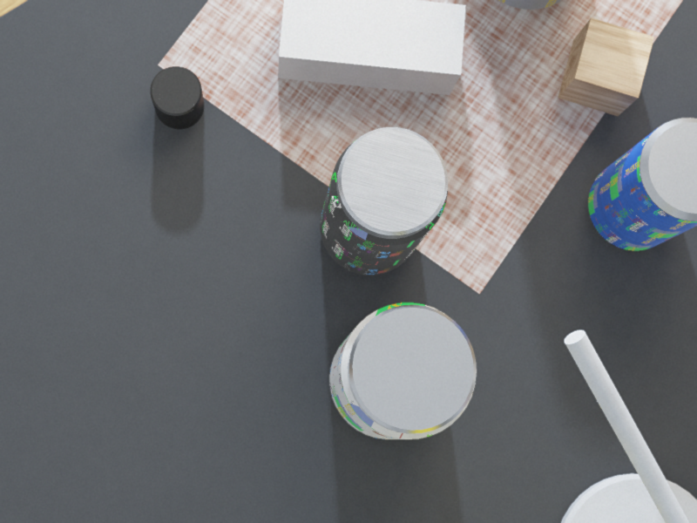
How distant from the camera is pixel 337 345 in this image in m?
0.799

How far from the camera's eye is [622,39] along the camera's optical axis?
0.800m

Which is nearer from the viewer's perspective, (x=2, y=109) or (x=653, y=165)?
(x=653, y=165)

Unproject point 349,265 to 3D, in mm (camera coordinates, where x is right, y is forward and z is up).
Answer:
(1, 780, -3)

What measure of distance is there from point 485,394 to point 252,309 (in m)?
0.174

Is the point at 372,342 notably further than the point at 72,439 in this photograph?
No

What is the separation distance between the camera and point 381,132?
26.26 inches

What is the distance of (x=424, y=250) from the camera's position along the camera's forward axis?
814 mm

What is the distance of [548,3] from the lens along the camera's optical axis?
0.835m

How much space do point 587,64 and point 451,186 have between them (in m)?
0.127

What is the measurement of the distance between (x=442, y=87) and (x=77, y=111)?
0.260 m

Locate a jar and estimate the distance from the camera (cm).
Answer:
(382, 200), 66.1 cm

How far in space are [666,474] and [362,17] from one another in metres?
0.383

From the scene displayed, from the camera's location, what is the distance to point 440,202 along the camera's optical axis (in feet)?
2.177

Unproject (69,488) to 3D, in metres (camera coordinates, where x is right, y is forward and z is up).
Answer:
(-0.188, 0.770, -0.153)

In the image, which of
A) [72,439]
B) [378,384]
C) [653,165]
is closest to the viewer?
[378,384]

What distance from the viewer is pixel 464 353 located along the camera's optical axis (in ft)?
2.187

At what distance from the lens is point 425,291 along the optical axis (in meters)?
0.810
